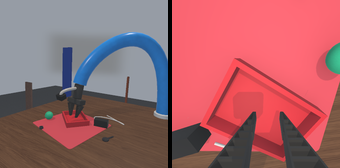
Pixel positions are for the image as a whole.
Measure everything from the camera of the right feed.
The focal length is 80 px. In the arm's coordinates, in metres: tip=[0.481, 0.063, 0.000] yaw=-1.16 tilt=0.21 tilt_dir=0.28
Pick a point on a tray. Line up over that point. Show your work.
Tray: pixel (265, 105)
Spot straight below the gripper: (267, 109)
Offset right in the picture ≈ -0.004 m
Offset up in the picture ≈ 0.006 m
Picture right, in the arm's axes = (cos(yaw), sin(yaw)) = (cos(-1.16), sin(-1.16)) = (0.399, -0.917)
Picture up, in the arm's axes = (-sin(yaw), cos(yaw)) = (0.917, 0.399)
Move = offset right × picture right + offset up × picture up = -0.004 × (0.399, -0.917) + 0.006 × (0.917, 0.399) = (0.004, 0.006) m
Target = tip + move = (0.481, 0.063) + (0.004, 0.006) = (0.485, 0.069) m
Distance to move = √(0.004² + 0.006²) = 0.007 m
Already lined up (within 0.02 m)? 0.007 < 0.02, so yes
